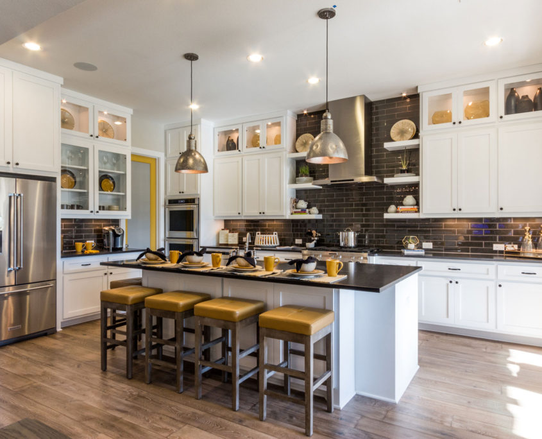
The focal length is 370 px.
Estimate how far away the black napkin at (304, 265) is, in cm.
267.4
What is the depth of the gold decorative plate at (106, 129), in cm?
516.8
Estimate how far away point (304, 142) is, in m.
5.547
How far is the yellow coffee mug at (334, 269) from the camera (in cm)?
254.9
